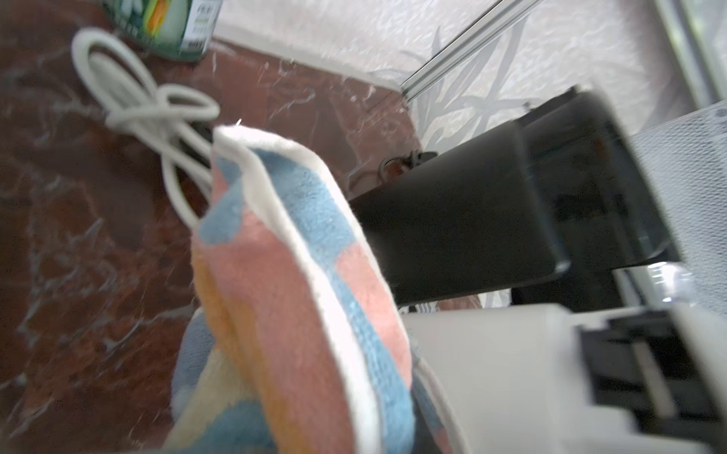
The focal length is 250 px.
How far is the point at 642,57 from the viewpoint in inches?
15.15

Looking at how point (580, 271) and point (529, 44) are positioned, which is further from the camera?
point (529, 44)

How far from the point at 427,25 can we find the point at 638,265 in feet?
1.488

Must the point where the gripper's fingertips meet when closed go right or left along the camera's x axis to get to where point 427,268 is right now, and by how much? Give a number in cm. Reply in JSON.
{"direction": "right", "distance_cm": 5.6}

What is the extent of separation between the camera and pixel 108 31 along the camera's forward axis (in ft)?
0.603

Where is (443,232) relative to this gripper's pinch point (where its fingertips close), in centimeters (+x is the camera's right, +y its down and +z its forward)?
(6.5, -4.5, 10.8)

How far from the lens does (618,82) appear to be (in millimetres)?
405

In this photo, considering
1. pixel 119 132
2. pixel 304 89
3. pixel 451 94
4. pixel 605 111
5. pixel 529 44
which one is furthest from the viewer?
pixel 451 94

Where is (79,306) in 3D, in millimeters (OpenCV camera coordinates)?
(-154, 41, 138)

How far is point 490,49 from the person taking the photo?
1.624ft

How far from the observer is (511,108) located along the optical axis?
0.498m

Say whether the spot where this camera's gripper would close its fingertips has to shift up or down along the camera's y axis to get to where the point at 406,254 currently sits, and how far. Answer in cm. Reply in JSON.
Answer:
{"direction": "up", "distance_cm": 2.7}

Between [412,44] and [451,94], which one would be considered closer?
[412,44]

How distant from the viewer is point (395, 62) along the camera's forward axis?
19.46 inches

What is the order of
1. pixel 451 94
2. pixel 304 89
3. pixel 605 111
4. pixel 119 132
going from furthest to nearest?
pixel 451 94 > pixel 304 89 > pixel 119 132 > pixel 605 111

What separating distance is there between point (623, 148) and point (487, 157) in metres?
0.071

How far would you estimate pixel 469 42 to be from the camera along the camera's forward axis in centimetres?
49.2

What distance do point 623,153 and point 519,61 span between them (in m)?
0.437

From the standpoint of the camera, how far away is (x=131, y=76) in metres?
0.185

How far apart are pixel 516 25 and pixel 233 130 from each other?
593 mm

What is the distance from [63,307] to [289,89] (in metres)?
0.262

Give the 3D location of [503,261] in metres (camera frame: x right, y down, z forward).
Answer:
(0.100, 0.024, 0.180)

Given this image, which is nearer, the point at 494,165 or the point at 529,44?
the point at 494,165

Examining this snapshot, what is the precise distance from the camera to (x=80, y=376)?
13.2 cm

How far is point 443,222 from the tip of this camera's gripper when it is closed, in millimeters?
135

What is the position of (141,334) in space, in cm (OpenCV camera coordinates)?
(-13.2, 6.1, 15.2)

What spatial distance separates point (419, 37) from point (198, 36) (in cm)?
38.7
